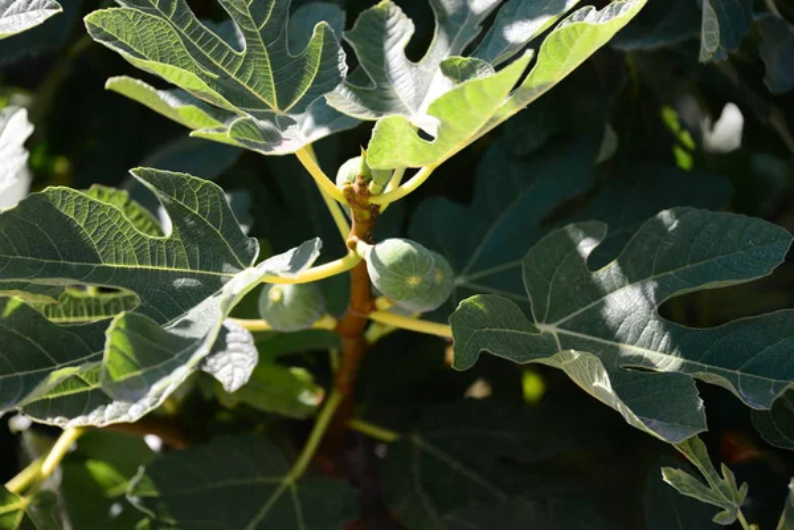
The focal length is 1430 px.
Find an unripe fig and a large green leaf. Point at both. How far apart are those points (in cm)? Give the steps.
Unripe fig: pixel (400, 268), depth ≈ 67.8 cm
Large green leaf: pixel (633, 325), depth ≈ 74.2 cm
Gap in the image plane ≈ 12.4 cm
Depth gap = 74.2 - 67.8 = 6.4 cm
Total distance = √(gap in the image plane² + depth gap²) = √(12.4² + 6.4²) = 14.0 cm
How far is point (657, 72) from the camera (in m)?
0.956
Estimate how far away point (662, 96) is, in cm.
95.8
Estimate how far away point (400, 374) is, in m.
1.019
